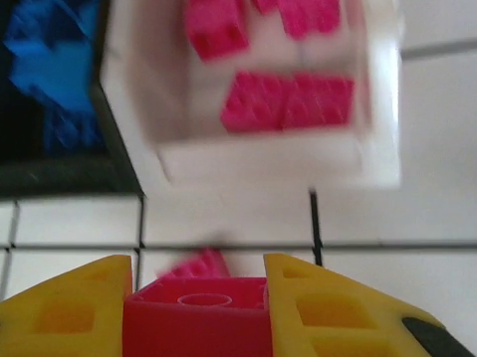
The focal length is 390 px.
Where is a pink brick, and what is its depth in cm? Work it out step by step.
Location: (254, 105)
Opposite edges: (227, 99), (282, 109)
Size in pixels = sqrt((282 - 227)^2 + (109 - 99)^2) = 56 px
True size ≈ 2.9 cm
Depth = focal length * true size / size in pixels = 390 * 2.9 / 56 = 20.2 cm
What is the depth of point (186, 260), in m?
0.20
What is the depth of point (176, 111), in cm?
23.1
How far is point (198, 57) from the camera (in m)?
0.26
